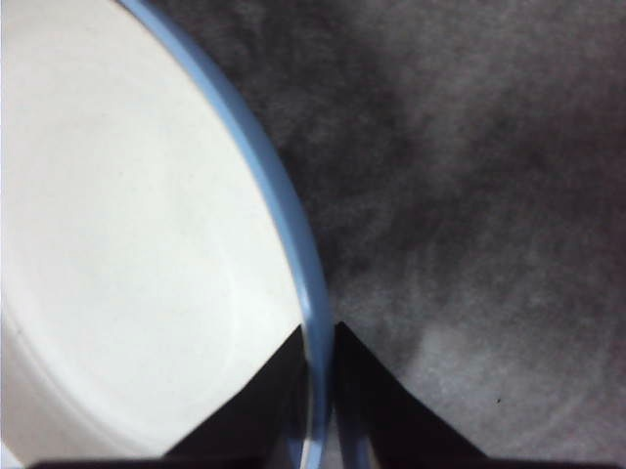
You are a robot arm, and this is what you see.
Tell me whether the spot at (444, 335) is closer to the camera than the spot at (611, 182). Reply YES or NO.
NO

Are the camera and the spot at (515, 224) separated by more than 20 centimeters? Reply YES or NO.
NO

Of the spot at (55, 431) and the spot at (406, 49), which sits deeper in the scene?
The spot at (55, 431), it's more distant.

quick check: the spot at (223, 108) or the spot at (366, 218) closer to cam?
Going with the spot at (223, 108).

